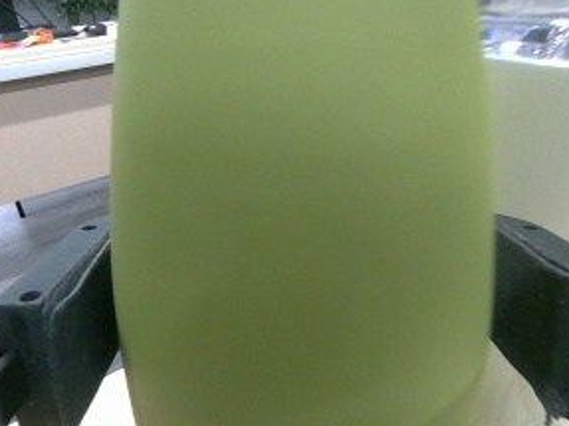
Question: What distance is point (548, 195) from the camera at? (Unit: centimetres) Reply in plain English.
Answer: From where the picture was taken, point (548, 195) is about 9.2 cm away.

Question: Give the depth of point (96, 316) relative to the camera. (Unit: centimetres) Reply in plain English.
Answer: The distance between the lens and point (96, 316) is 7.8 cm.

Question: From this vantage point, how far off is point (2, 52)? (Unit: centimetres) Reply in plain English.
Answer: From the viewpoint of this photo, point (2, 52) is 115.4 cm away.

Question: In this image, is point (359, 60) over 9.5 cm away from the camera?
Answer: no

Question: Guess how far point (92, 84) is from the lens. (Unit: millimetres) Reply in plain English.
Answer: The camera is separated from point (92, 84) by 1259 mm.

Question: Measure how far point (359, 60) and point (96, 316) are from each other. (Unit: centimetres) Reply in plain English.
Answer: A straight line from point (359, 60) to point (96, 316) would be 6.3 cm long.

